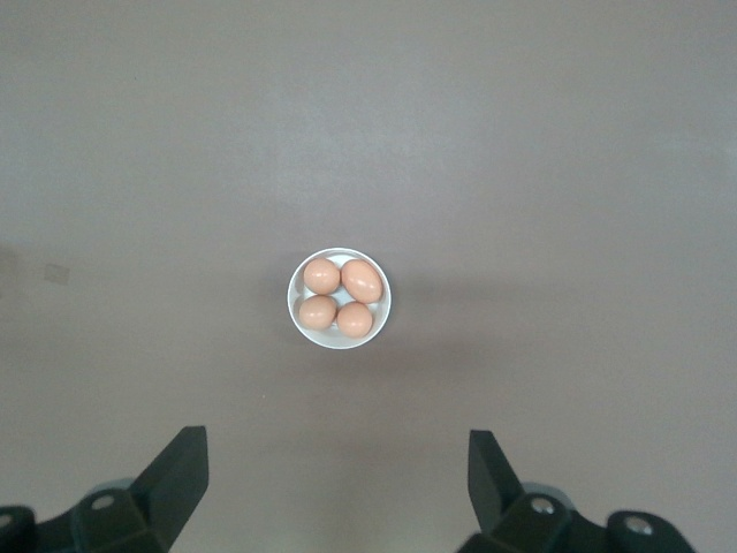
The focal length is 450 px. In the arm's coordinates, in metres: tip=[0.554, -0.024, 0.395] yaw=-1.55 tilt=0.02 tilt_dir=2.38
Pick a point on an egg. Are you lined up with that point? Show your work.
Egg: pixel (359, 277)
Where the gripper would land: (362, 290)
Gap right in the picture ≈ -0.003 m
Gap up in the picture ≈ 0.016 m
Picture right, in the arm's axes = (cos(yaw), sin(yaw)) = (cos(-1.55), sin(-1.55)) = (0.021, -1.000)
Picture up, in the arm's axes = (-sin(yaw), cos(yaw)) = (1.000, 0.021)
Move = gap right × picture right + gap up × picture up = -0.003 × (0.021, -1.000) + 0.016 × (1.000, 0.021) = (0.016, 0.003) m
New position = tip + move = (0.554, -0.024) + (0.016, 0.003) = (0.570, -0.021) m
Distance to move = √(0.016² + 0.003²) = 0.016 m
Lined up (within 0.02 m)? 0.016 < 0.02, so yes
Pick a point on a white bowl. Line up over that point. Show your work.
White bowl: pixel (331, 339)
Where the gripper would land: (362, 290)
Gap right in the picture ≈ -0.038 m
Gap up in the picture ≈ -0.059 m
Picture right, in the arm's axes = (cos(yaw), sin(yaw)) = (cos(-1.55), sin(-1.55)) = (0.021, -1.000)
Picture up, in the arm's axes = (-sin(yaw), cos(yaw)) = (1.000, 0.021)
Move = gap right × picture right + gap up × picture up = -0.038 × (0.021, -1.000) + (-0.059) × (1.000, 0.021) = (-0.060, 0.037) m
New position = tip + move = (0.554, -0.024) + (-0.060, 0.037) = (0.494, 0.013) m
Distance to move = √((-0.060)² + 0.037²) = 0.070 m
Lined up before moving (within 0.02 m)? 0.070 ≥ 0.02, so no
